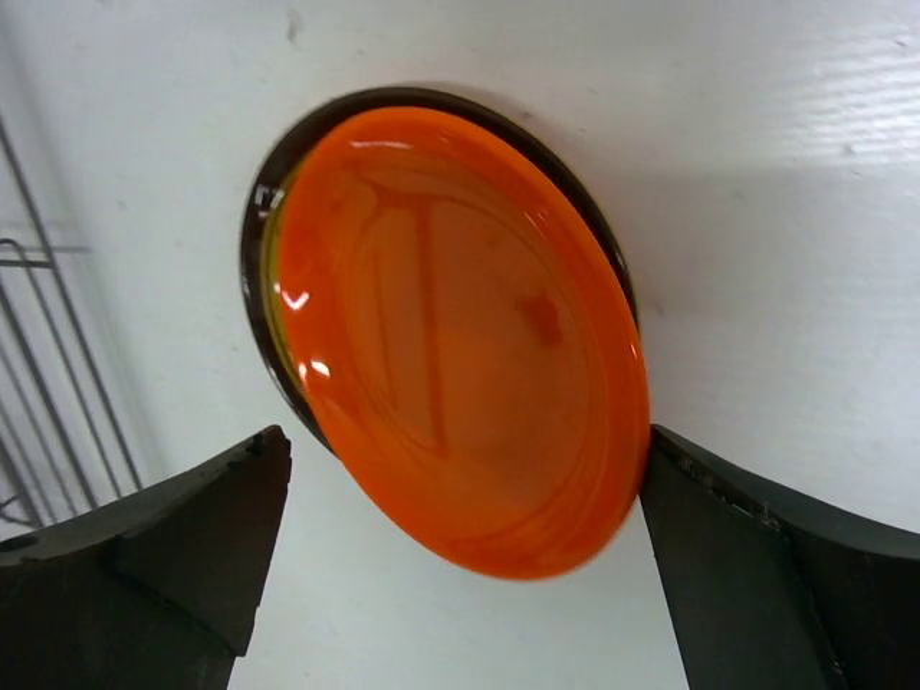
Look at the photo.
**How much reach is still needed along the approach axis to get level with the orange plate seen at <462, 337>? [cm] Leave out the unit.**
4.9

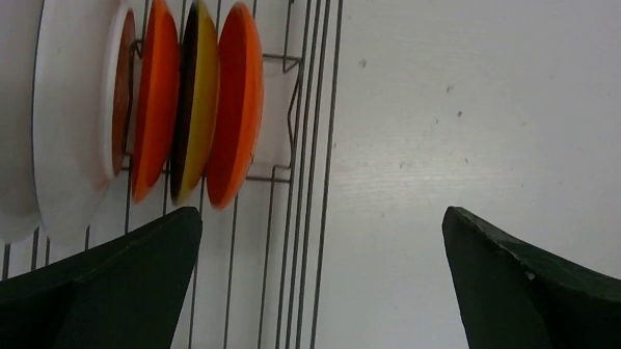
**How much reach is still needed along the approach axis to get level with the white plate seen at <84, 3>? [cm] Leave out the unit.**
9.9

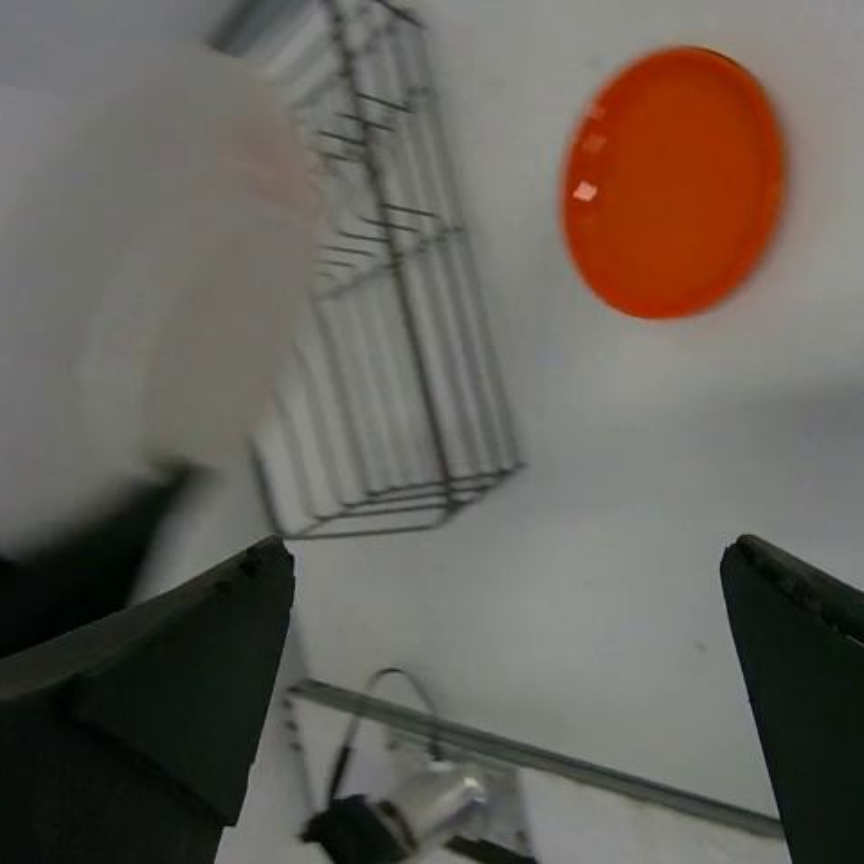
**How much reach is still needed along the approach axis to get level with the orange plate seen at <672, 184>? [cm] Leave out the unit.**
31.2

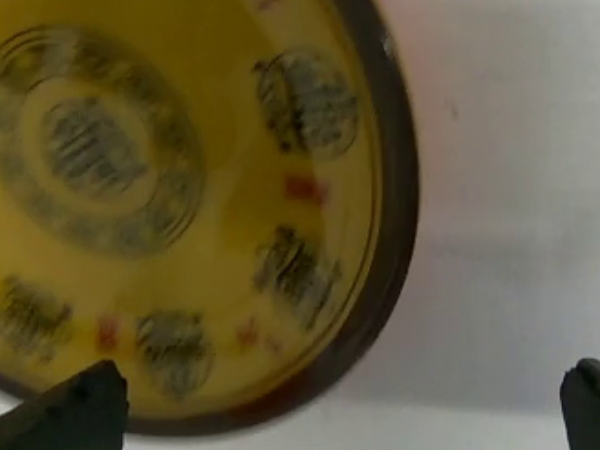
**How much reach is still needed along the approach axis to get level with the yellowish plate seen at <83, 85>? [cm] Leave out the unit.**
4.8

